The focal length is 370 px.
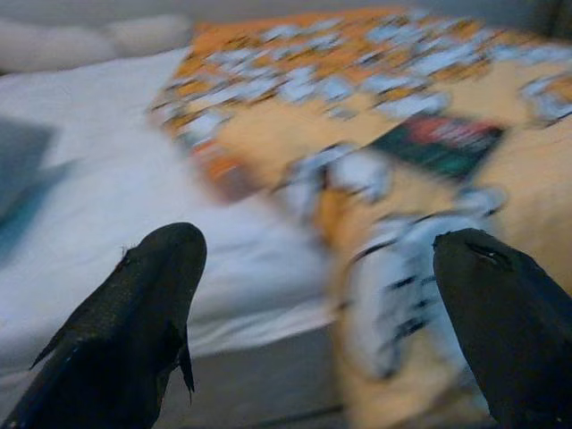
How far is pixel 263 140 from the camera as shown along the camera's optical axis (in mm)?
480

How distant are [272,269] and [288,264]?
0.019m

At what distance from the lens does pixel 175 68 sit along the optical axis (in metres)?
1.038

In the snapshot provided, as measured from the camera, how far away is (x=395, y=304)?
340 millimetres

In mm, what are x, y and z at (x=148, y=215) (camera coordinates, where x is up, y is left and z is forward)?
(0, 186, 483)

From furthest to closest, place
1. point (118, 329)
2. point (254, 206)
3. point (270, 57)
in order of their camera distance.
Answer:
point (270, 57), point (254, 206), point (118, 329)

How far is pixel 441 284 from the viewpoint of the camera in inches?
3.88

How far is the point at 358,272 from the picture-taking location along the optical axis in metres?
0.360

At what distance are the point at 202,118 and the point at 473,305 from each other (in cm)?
60.3

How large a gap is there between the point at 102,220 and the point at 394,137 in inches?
16.26

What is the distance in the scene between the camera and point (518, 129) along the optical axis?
51.6 centimetres

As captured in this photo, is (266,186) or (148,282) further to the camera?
(266,186)

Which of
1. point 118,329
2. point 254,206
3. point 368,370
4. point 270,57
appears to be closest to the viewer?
point 118,329

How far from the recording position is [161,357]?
0.242ft

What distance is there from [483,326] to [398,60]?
2.865ft

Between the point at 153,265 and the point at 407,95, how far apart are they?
0.671 m

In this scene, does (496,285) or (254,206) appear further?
(254,206)

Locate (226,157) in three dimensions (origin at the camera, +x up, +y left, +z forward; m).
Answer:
(0.076, 0.083, 0.481)

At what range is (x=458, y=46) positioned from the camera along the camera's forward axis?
2.816 ft

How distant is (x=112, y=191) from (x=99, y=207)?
0.039 meters

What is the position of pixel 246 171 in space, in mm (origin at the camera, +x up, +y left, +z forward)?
(57, 56, 471)

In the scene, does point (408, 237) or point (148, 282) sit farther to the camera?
point (408, 237)

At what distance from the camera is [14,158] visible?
1.591ft
